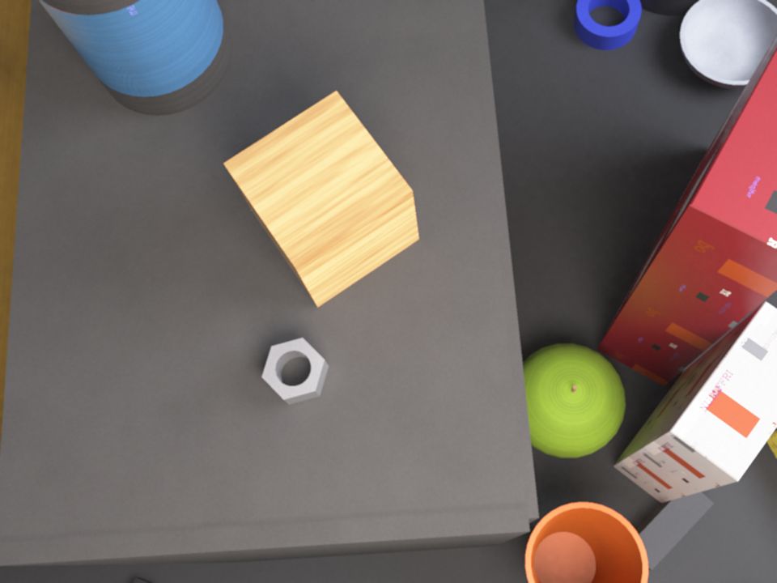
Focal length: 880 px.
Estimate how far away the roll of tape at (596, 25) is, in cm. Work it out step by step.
Actual size ≈ 4.8 cm
Edges: (574, 25), (637, 25)
Apparent size = 637 - 574 = 63 px
Depth = focal length × actual size / apparent size = 880 × 4.8 / 63 = 67.0 cm
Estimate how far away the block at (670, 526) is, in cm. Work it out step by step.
Actual size ≈ 2.3 cm
Edges: (654, 511), (681, 537)
Apparent size = √((681 - 654)² + (537 - 511)²) = 37 px
Depth = focal length × actual size / apparent size = 880 × 2.3 / 37 = 54.7 cm
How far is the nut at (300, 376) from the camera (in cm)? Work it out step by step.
Actual size ≈ 2.4 cm
Edges: (271, 347), (319, 395)
Apparent size = √((319 - 271)² + (395 - 347)²) = 68 px
Depth = focal length × actual size / apparent size = 880 × 2.4 / 68 = 31.1 cm
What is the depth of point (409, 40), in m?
0.347
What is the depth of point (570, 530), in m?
0.588
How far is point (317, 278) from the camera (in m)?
0.294
